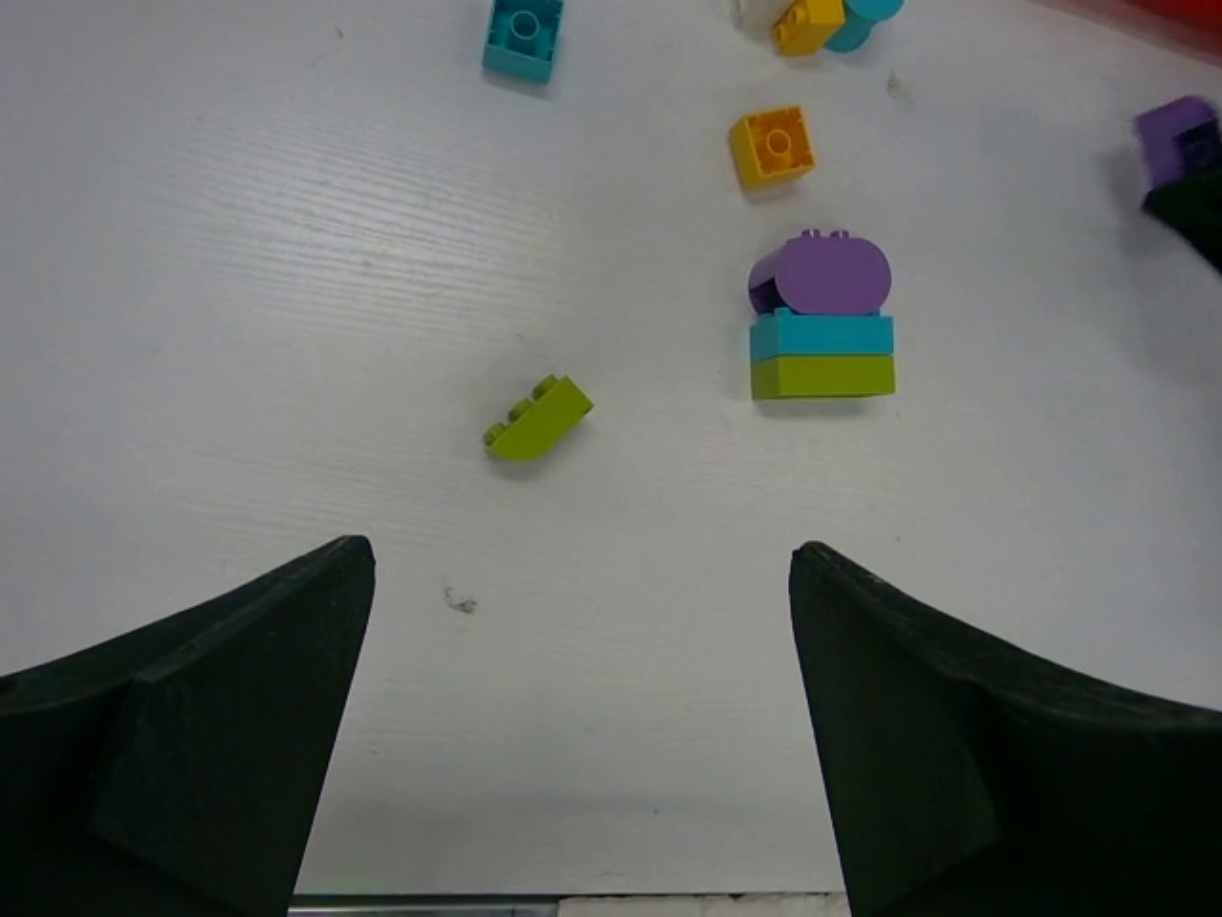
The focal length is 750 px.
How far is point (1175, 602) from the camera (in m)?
0.450
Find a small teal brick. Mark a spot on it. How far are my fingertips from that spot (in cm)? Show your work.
Where the fingertips would meet: at (575, 555), depth ≈ 14.9 cm
Small teal brick: at (783, 333), depth ≈ 35.3 cm
Ahead = object depth − fingertip depth = 35.3 − 14.9 = 20.4 cm
Right of the fingertips ≈ 9.1 cm
Down from the fingertips ≈ -8.2 cm
Straight-line distance = √(ahead² + right² + down²) = √(20.4² + 9.1² + (-8.2)²) = 23.8 cm
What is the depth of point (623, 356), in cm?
36.8
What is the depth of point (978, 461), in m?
0.416
